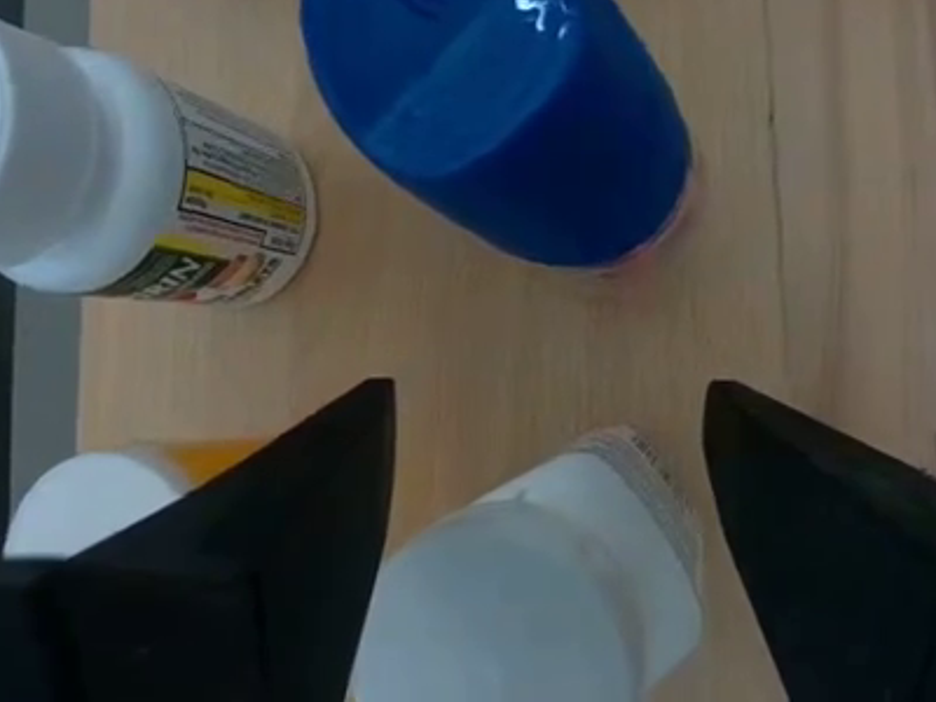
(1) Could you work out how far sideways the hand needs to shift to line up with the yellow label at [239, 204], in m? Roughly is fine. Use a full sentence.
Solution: The left/right gap between the gripper fingers and the yellow label at [239, 204] measures 0.07 m to the left.
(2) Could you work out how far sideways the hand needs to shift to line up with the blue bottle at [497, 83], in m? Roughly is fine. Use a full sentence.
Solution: The left/right gap between the gripper fingers and the blue bottle at [497, 83] measures 0.01 m to the left.
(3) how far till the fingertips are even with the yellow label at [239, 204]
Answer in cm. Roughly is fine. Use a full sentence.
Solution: Ignoring sideways offset, the yellow label at [239, 204] is ahead of the fingertips along the tool axis by 7 cm.
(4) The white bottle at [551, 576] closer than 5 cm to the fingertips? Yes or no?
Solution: Yes.
